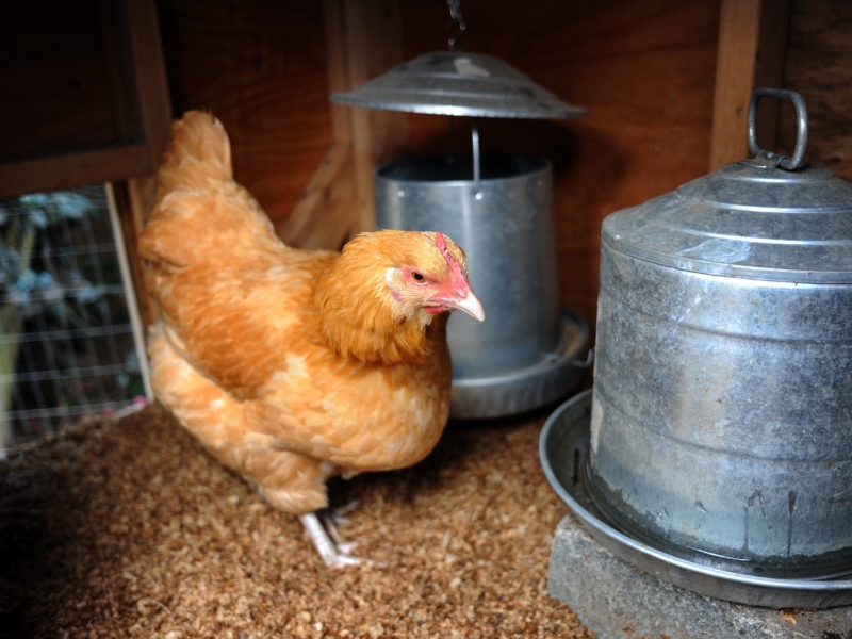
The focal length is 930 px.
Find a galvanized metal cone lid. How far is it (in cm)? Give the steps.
Position in the image: (459, 89)
Edges: (333, 94), (585, 109)
Size in pixels = √((585 - 333)² + (109 - 94)²) = 252 px
Real size ≈ 29.4 cm
Depth = focal length × real size / size in pixels = 930 × 29.4 / 252 = 108.5 cm
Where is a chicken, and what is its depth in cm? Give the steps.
Position in the image: (295, 336)
Edges: (158, 176), (407, 463)
Size in pixels = √((407 - 158)² + (463 - 176)²) = 380 px
Real size ≈ 41.3 cm
Depth = focal length × real size / size in pixels = 930 × 41.3 / 380 = 101.1 cm
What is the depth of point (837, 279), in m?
0.78
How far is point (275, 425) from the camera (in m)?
1.00
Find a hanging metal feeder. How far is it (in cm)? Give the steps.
Position in the image: (485, 230)
Edges: (437, 54), (533, 406)
Size in pixels = √((533 - 437)² + (406 - 54)²) = 365 px
Real size ≈ 46.0 cm
Depth = focal length × real size / size in pixels = 930 × 46.0 / 365 = 117.2 cm
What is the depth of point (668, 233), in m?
0.85
